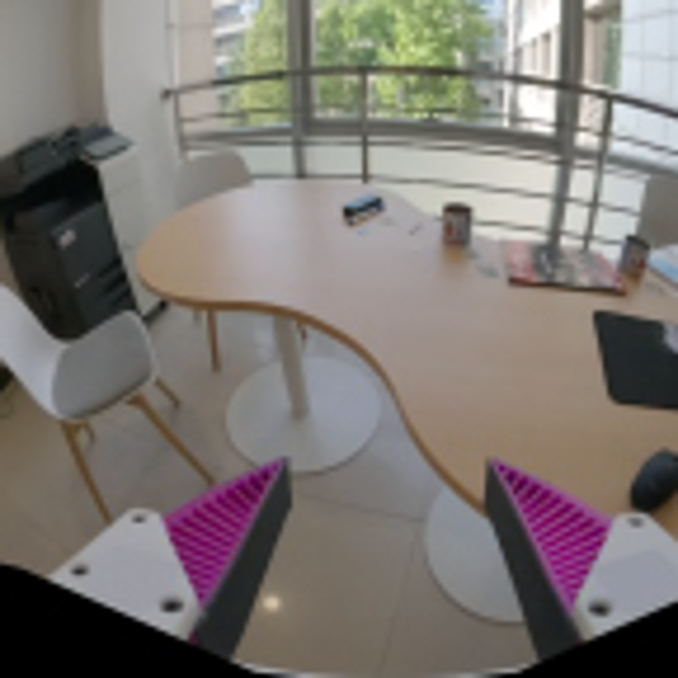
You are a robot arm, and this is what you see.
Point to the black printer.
(63, 233)
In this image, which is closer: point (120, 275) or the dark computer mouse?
Measured from the camera, the closer of point (120, 275) and the dark computer mouse is the dark computer mouse.
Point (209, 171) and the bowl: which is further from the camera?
I can't tell, because I don't see any bowl.
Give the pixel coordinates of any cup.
(459, 223)
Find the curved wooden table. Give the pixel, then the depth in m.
(426, 317), 0.7 m
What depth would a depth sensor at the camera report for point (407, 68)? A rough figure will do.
The camera sees point (407, 68) at a depth of 1.8 m.
